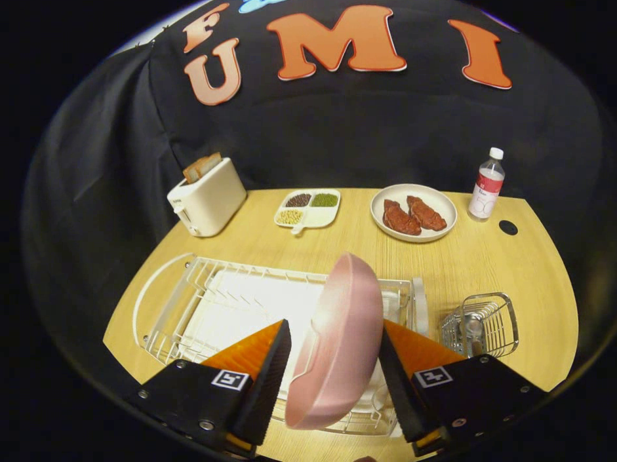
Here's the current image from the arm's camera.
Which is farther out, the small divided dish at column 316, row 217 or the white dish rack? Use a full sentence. Of the small divided dish at column 316, row 217 and the white dish rack, the one sitting further away is the small divided dish.
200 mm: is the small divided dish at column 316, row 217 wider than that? no
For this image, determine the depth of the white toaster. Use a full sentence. The estimated depth of the white toaster from the camera is 444 mm.
